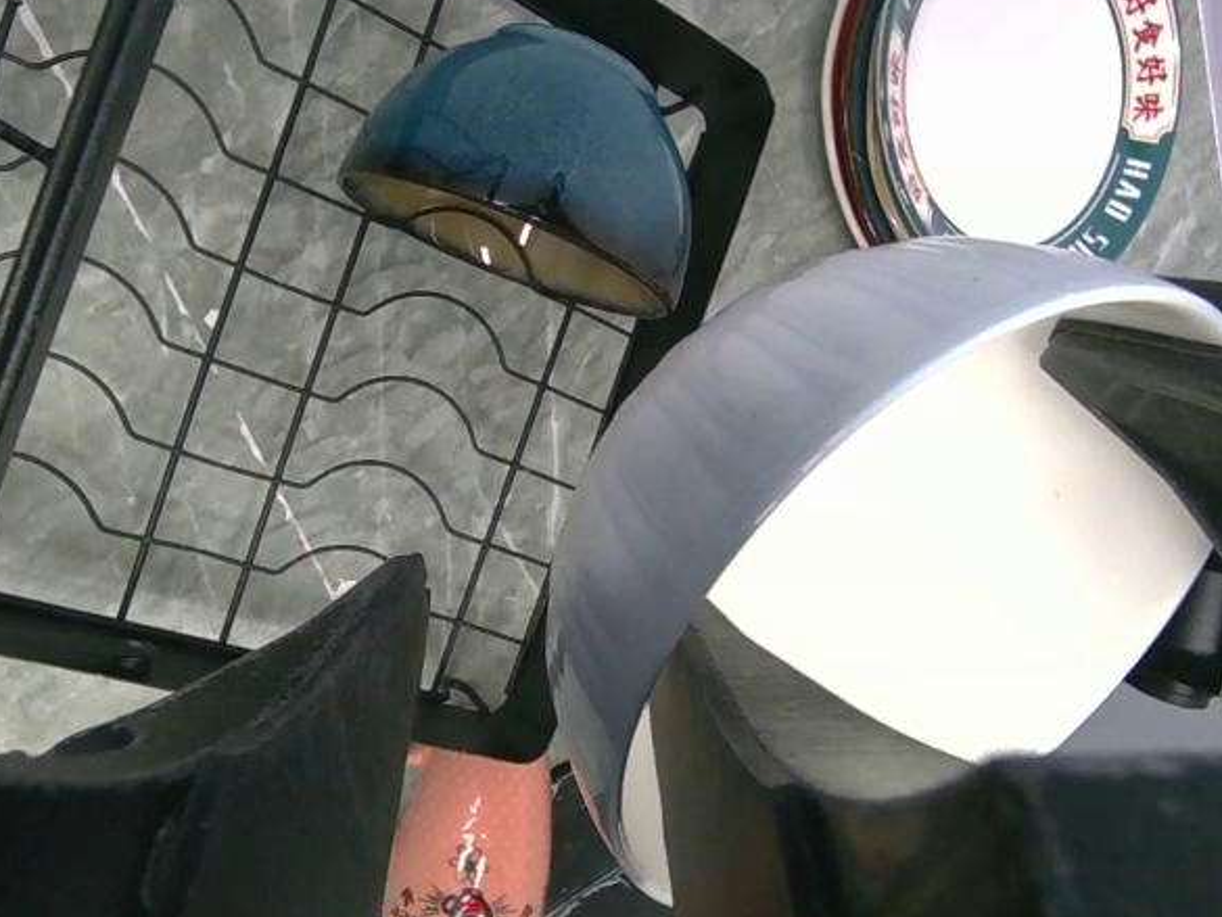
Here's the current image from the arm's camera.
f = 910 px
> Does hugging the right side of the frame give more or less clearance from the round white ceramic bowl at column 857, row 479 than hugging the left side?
Less.
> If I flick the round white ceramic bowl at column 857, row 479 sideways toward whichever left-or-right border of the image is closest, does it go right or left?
Right.
